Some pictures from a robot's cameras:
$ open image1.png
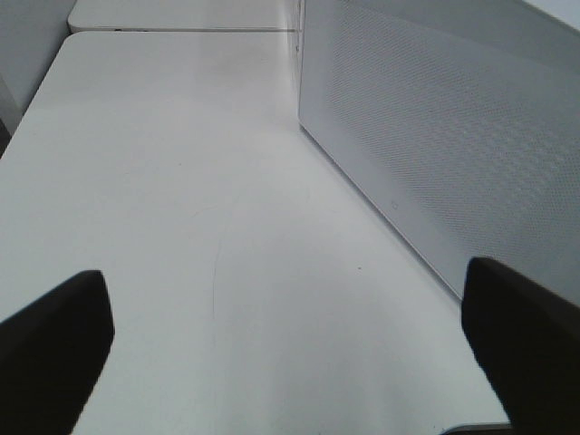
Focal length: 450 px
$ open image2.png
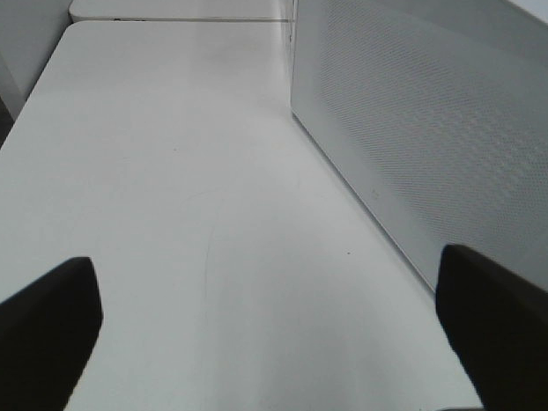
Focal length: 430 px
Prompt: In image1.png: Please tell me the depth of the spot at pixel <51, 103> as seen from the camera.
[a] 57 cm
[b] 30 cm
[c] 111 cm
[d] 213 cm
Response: [a]

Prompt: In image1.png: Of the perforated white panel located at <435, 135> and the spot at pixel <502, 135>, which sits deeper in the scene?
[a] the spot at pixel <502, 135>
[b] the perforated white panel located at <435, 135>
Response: [b]

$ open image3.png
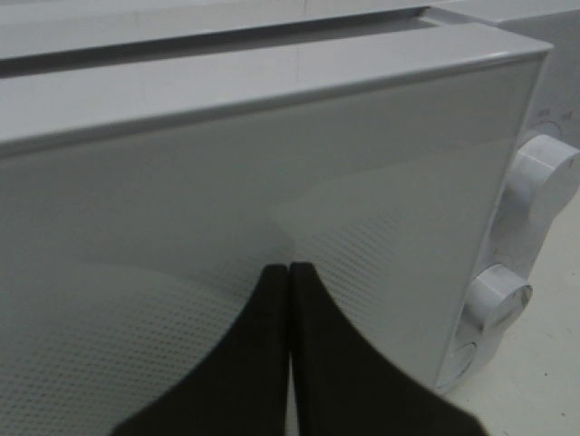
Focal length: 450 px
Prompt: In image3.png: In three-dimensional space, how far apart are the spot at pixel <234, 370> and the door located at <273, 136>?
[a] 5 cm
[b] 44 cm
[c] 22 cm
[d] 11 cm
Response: [a]

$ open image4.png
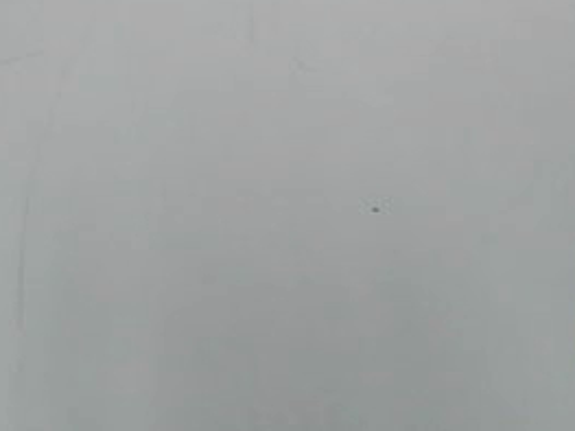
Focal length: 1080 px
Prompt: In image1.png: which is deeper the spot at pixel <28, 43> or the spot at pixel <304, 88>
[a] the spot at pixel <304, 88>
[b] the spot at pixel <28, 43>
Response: [b]

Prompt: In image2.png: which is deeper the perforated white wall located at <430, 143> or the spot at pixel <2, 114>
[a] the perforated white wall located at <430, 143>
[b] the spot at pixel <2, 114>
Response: [b]

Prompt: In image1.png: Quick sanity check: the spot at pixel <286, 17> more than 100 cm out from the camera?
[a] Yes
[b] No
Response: [b]

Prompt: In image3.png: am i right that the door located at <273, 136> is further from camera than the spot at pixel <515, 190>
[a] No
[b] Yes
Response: [a]

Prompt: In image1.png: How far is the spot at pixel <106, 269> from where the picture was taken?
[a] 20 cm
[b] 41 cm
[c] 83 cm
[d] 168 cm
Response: [b]

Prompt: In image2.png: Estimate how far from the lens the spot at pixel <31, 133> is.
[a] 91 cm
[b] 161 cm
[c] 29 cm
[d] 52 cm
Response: [d]

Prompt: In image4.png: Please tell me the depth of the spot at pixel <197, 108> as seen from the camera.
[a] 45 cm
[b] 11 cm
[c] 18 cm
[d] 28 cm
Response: [a]

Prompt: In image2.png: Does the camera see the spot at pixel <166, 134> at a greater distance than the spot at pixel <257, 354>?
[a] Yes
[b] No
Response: [a]

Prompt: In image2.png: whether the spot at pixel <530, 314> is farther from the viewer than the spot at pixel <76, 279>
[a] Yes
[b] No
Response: [b]

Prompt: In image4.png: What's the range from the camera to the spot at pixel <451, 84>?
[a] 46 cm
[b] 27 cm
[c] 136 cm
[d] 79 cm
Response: [a]

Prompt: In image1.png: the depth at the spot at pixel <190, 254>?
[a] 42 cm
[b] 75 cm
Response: [a]

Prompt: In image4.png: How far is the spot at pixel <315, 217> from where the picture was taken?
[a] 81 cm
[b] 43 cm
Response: [b]

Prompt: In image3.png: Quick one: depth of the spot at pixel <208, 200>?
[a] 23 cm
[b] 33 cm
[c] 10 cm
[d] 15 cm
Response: [c]

